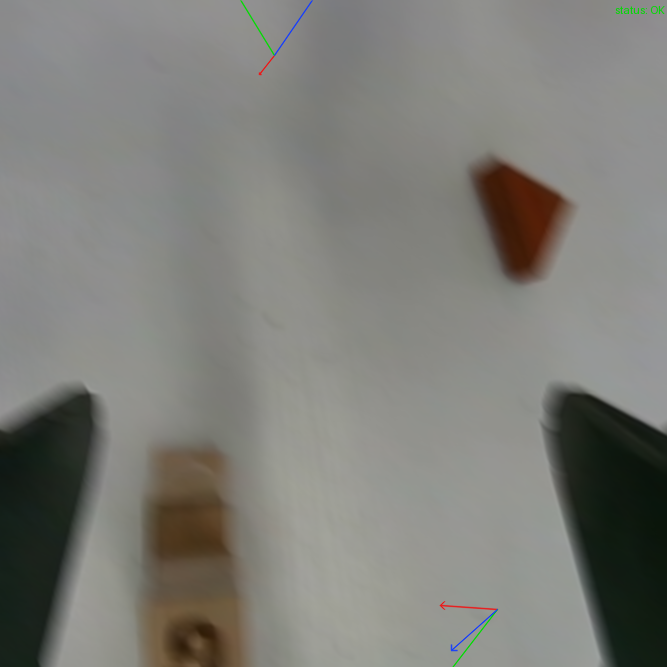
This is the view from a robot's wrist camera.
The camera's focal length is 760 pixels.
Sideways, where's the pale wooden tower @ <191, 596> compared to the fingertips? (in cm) Best guess: 4.2 cm left.
